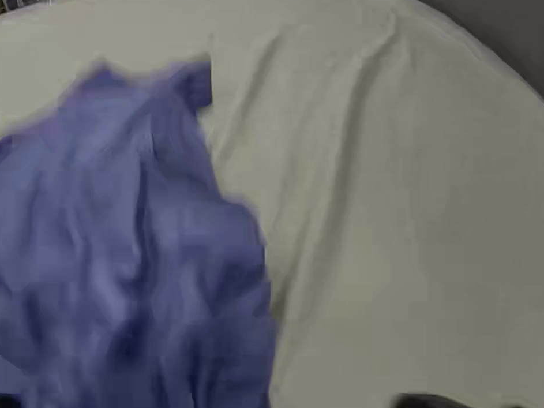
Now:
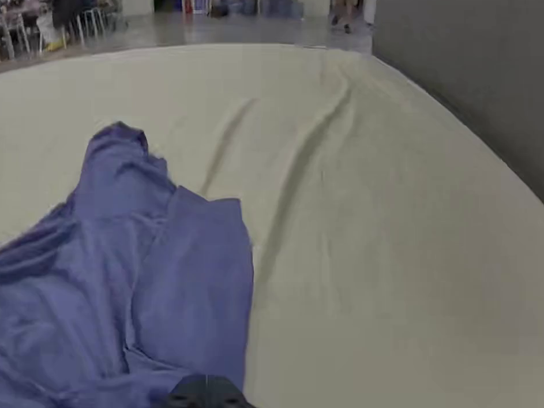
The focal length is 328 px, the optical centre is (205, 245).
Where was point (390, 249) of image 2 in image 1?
[473, 207]
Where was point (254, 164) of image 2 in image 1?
[302, 93]
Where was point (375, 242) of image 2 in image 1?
[456, 197]
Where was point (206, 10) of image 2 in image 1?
out of view
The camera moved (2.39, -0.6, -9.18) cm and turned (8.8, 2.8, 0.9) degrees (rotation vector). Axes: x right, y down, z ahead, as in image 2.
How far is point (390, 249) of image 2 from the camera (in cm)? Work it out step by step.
In image 1: (473, 207)
Lens distortion: too large to triangulate
Depth ≈ 35.3 cm
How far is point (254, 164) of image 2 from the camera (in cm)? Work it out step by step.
In image 1: (302, 93)
Lens distortion: too large to triangulate
Depth ≈ 48.1 cm
